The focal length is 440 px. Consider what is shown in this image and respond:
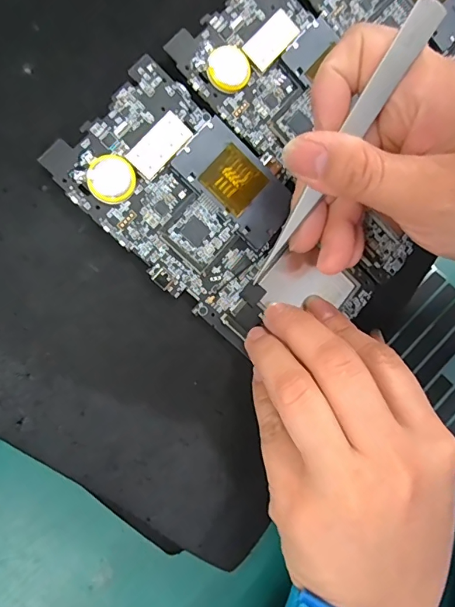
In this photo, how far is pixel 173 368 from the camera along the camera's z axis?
8.17 inches

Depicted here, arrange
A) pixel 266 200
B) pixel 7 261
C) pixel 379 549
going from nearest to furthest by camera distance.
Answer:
pixel 379 549, pixel 7 261, pixel 266 200

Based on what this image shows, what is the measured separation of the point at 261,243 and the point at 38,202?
102 mm

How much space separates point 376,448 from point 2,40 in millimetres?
226

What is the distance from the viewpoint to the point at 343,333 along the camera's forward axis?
20.2 centimetres

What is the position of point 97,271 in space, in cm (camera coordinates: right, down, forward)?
(-5.9, -1.4, 20.0)

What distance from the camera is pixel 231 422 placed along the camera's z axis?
0.22 metres

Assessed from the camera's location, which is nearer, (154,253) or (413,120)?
(413,120)

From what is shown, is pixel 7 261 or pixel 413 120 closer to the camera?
pixel 413 120

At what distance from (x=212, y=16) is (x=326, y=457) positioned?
0.20 meters

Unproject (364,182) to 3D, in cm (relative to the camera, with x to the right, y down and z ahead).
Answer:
(5.1, -4.5, 16.7)

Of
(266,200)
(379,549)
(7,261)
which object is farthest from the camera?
(266,200)

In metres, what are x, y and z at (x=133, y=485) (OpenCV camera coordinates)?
(-0.044, 0.085, 0.207)

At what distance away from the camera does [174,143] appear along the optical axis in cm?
19.8

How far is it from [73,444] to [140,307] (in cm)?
6.8

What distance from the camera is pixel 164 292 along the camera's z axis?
203 millimetres

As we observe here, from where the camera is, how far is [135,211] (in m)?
0.20

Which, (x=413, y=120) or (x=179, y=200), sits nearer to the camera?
(x=413, y=120)

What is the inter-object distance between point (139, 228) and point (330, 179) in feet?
0.28

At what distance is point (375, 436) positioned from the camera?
0.16 meters

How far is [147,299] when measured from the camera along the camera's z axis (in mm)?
202

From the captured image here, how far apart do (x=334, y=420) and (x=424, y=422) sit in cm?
3.8

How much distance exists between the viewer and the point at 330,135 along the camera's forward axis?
0.17m
